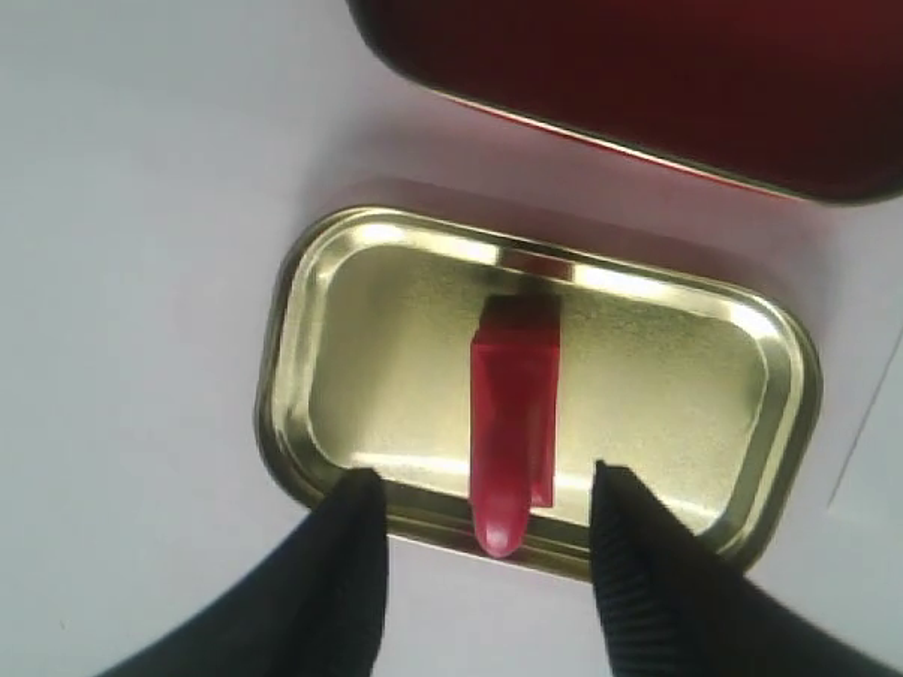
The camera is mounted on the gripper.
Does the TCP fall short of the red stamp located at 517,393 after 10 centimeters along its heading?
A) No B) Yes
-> A) No
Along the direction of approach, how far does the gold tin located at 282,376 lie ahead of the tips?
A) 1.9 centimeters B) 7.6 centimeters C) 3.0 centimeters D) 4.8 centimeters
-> B) 7.6 centimeters
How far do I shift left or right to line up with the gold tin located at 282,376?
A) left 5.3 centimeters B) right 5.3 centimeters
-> A) left 5.3 centimeters
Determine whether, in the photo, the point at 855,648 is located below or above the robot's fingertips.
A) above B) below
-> B) below
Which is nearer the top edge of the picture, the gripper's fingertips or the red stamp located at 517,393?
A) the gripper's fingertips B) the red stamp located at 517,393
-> B) the red stamp located at 517,393
